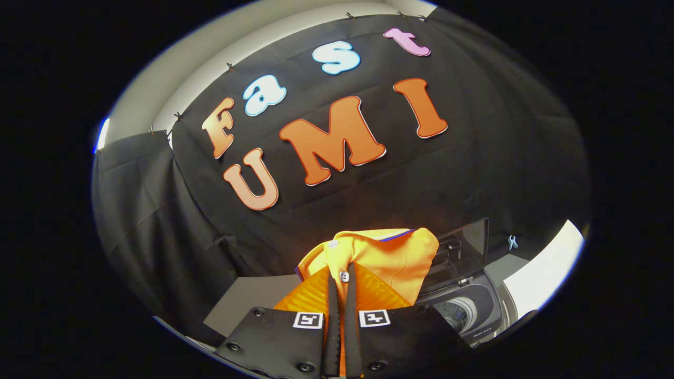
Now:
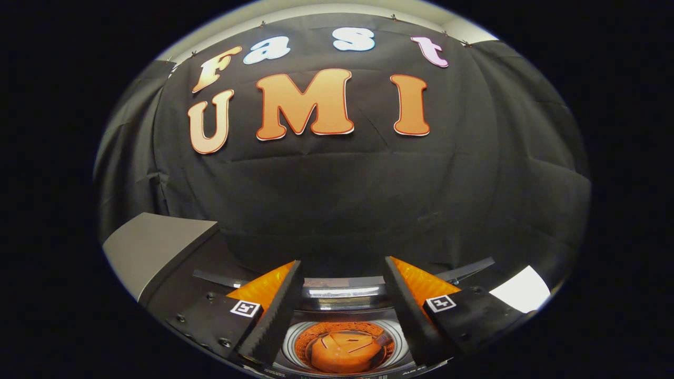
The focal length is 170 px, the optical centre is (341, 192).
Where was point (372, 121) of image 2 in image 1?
[397, 136]
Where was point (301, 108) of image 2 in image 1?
[333, 147]
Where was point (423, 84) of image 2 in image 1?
[423, 82]
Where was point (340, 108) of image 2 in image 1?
[367, 135]
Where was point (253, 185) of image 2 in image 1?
[320, 221]
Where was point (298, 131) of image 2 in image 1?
[340, 168]
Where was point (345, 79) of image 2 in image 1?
[357, 106]
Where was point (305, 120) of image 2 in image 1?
[342, 157]
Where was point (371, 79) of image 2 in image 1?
[378, 97]
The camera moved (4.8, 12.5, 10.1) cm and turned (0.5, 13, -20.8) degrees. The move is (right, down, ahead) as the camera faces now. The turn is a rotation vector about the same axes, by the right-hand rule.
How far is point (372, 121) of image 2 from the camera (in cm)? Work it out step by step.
Same point in image 1: (397, 136)
Lens distortion: too large to triangulate
Depth by eye ≈ 58.8 cm
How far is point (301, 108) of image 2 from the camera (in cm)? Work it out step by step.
Same point in image 1: (333, 147)
Lens distortion: too large to triangulate
Depth by eye ≈ 54.8 cm
